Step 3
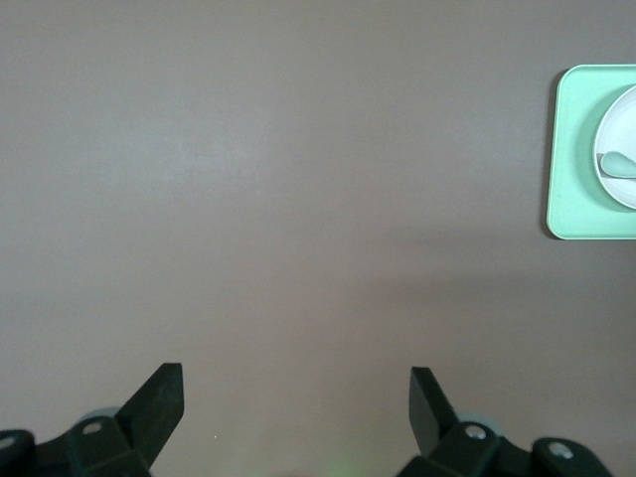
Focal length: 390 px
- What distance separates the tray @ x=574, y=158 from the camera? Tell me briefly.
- It's roughly 602 mm from the lens.
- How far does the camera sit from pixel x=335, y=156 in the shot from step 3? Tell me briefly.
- Maybe 608 mm.
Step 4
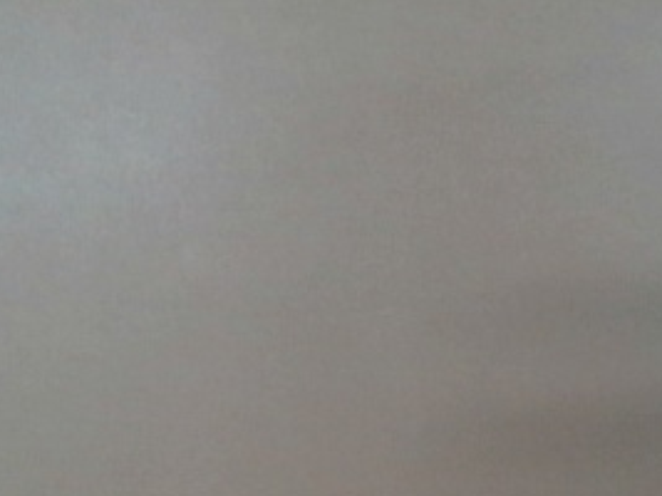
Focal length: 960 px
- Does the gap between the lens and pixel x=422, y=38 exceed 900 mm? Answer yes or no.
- no
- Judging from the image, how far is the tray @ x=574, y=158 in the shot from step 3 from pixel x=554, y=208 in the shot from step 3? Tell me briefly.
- Just about 83 mm.
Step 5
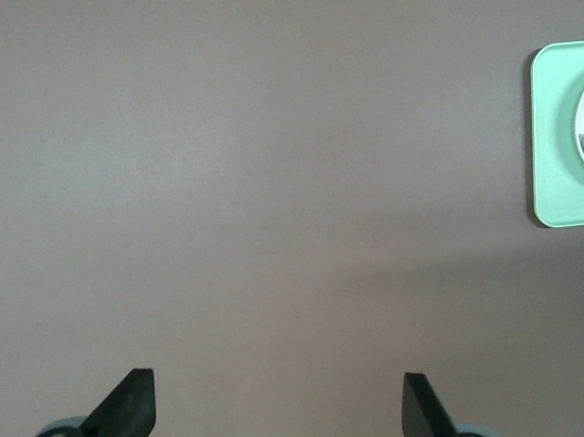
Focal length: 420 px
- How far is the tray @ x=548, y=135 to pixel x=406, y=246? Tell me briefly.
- Roughly 267 mm in a straight line.
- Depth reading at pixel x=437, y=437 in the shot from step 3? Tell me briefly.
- Roughly 115 mm from the viewpoint.
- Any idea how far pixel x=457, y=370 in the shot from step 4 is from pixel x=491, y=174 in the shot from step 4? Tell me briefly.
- Roughly 130 mm in a straight line.
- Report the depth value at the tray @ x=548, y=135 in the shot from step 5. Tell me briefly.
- Looks like 615 mm.
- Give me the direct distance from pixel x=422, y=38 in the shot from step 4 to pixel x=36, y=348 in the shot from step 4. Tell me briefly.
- I get 319 mm.
